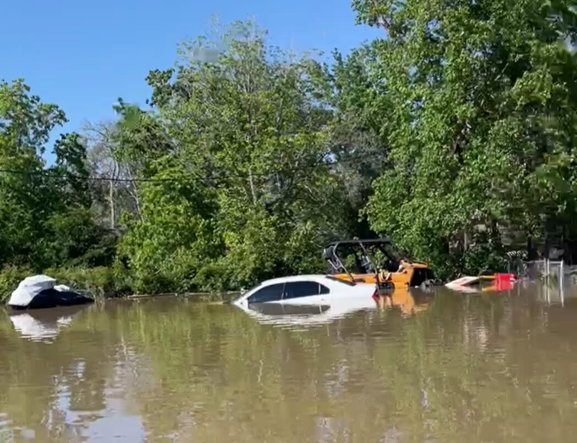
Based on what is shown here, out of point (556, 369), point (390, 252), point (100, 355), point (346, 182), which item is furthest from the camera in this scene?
point (346, 182)

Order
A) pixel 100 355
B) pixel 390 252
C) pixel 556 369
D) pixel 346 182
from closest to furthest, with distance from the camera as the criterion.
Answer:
1. pixel 556 369
2. pixel 100 355
3. pixel 390 252
4. pixel 346 182

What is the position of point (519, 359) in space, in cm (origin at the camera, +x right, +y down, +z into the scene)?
(372, 223, 1209)

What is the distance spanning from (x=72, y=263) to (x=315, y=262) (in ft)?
43.7

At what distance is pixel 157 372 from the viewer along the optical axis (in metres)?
12.7

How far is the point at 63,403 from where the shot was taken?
35.1ft

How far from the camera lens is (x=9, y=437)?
345 inches

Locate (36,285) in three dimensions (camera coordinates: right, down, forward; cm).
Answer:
(-980, 249, 2912)

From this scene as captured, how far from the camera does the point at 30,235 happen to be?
41438 mm

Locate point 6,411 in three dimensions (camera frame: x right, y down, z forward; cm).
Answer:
(-384, 260, 1022)

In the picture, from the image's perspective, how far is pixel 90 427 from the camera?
9.12 m

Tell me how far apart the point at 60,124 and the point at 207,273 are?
19391 millimetres

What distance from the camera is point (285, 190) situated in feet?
127

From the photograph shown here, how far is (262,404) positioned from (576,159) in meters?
5.97

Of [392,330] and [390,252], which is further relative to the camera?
[390,252]

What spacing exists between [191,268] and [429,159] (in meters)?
12.2

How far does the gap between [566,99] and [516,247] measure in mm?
33014

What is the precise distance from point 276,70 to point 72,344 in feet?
82.5

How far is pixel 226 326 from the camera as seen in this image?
1928 cm

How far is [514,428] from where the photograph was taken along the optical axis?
26.0ft

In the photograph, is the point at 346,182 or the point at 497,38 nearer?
the point at 497,38

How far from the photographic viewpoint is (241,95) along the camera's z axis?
3816 centimetres
